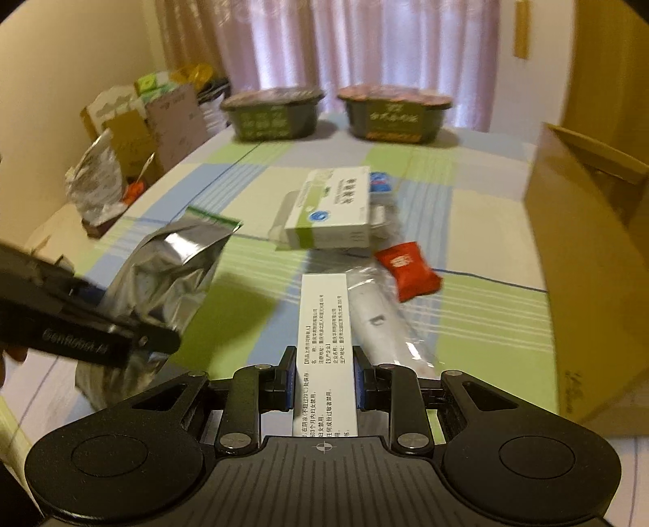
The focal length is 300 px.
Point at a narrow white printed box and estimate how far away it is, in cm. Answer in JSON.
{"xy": [326, 324], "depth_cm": 13.4}
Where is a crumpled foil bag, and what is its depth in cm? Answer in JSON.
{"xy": [97, 182], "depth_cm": 87.1}
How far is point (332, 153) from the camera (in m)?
0.487
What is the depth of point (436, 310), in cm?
25.8
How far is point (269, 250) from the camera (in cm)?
33.2
